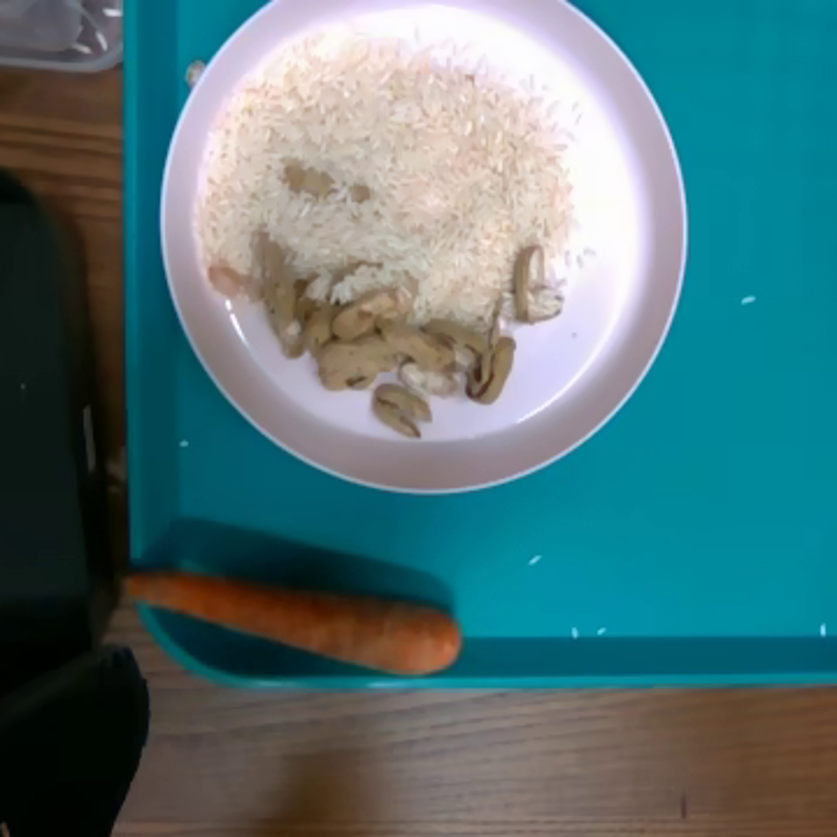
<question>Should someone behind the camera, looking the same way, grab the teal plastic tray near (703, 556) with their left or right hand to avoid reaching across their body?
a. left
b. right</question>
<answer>b</answer>
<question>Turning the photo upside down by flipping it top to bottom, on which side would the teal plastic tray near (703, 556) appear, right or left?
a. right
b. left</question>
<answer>a</answer>
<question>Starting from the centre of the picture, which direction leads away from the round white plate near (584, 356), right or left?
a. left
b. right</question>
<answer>a</answer>
